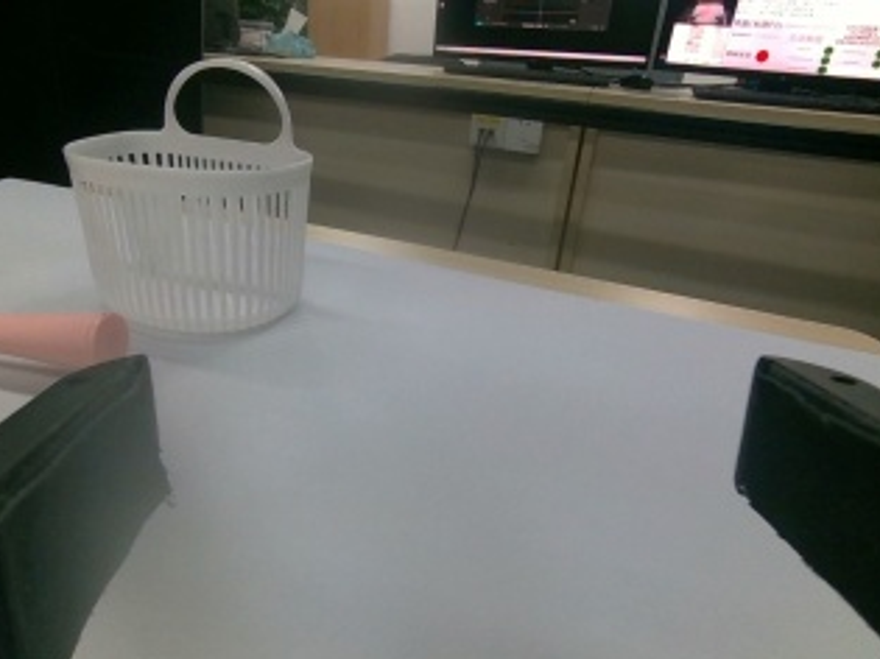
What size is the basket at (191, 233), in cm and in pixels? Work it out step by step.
Real size ≈ 12.8 cm
Edges: (84, 228), (310, 175)
Size in pixels = √((310 − 84)² + (228 − 175)²) = 232 px
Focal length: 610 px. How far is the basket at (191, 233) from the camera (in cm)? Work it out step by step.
Distance = focal length × real size / size in pixels = 610 × 12.8 / 232 = 33.7 cm
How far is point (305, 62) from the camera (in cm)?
161.1
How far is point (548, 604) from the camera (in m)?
0.19
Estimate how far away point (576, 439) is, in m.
0.28
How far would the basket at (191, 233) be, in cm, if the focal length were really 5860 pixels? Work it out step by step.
Distance = focal length × real size / size in pixels = 5860 × 12.8 / 232 = 323.3 cm
